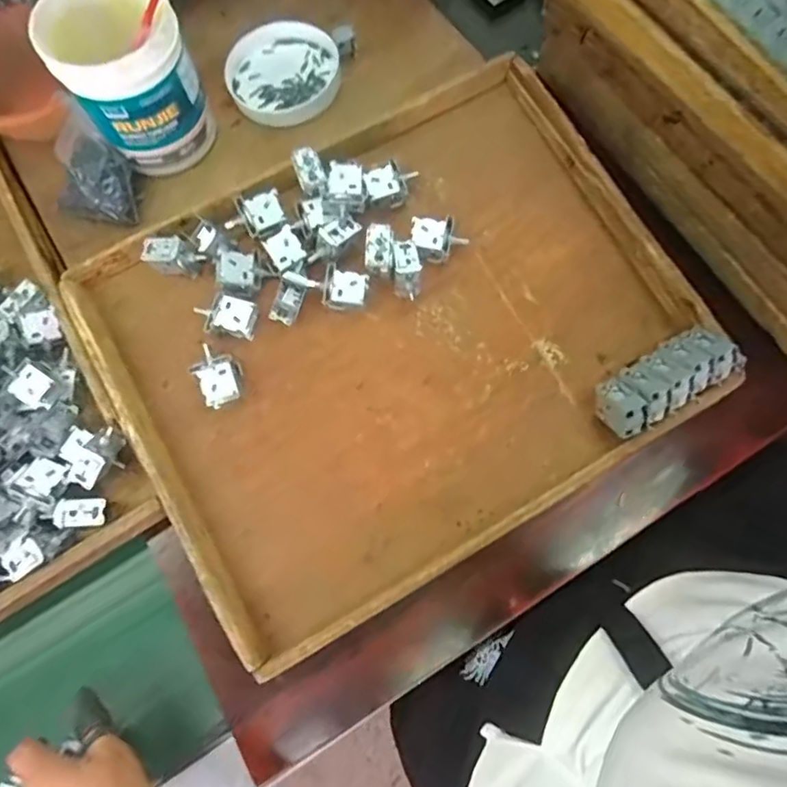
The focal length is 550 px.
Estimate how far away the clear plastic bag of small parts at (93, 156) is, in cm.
54.9
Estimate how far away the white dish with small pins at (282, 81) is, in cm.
61.5
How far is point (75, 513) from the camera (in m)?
0.47
